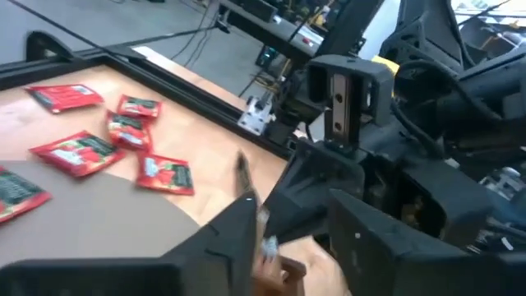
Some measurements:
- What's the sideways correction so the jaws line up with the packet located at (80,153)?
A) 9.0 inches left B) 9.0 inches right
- A)
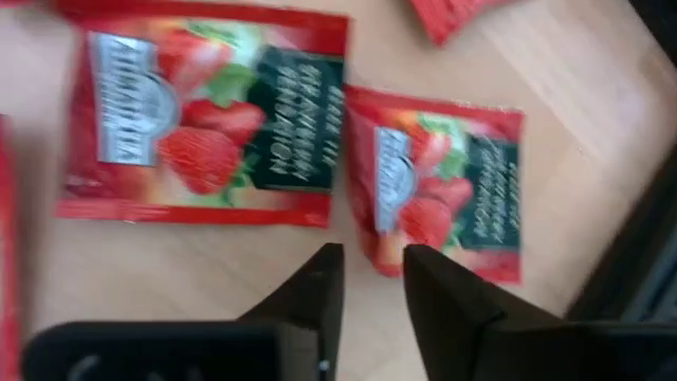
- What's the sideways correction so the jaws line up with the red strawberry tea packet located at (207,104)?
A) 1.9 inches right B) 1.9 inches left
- B)
